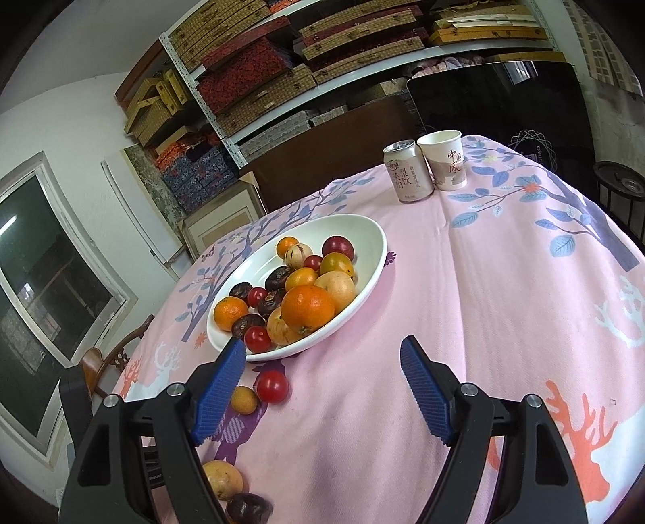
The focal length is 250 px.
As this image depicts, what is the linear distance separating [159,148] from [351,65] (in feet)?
4.253

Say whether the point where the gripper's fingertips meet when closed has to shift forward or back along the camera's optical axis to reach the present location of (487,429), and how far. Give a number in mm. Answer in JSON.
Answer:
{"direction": "back", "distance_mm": 79}

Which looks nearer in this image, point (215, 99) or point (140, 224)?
point (215, 99)

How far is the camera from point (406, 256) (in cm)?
27.8

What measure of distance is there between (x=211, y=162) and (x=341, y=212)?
119.8cm

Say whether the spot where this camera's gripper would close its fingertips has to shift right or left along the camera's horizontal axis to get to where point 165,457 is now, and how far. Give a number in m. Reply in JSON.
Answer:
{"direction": "left", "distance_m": 0.042}

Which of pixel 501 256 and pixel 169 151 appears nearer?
pixel 501 256

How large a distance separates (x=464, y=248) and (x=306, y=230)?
0.815 feet

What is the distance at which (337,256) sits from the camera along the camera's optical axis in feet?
0.879

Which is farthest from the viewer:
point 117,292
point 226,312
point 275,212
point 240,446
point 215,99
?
point 117,292

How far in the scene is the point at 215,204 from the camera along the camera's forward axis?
1.281 metres

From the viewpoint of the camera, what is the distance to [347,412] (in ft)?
0.561

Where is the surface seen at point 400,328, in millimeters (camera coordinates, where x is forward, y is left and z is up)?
(209, -68, -47)

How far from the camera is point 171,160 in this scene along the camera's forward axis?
4.149 feet

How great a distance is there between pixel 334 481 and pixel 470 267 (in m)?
0.219

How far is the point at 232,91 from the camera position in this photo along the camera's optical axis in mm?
847

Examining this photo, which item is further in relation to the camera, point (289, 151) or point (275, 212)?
point (289, 151)

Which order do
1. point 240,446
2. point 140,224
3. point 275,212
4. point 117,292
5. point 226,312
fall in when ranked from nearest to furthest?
1. point 240,446
2. point 226,312
3. point 275,212
4. point 117,292
5. point 140,224

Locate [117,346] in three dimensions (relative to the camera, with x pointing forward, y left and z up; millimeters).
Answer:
(833, 978, -337)

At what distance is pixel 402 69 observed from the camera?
0.845 metres

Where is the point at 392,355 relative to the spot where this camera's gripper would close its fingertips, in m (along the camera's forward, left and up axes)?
(0.063, -0.055, -0.030)

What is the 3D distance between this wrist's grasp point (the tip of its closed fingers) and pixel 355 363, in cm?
8.9

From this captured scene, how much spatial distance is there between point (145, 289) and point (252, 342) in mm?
1351

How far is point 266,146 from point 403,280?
3.844ft

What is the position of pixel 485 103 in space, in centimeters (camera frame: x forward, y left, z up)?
(67.2, -66.5, 70.7)

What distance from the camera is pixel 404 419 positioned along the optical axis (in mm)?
145

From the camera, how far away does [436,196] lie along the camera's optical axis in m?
0.344
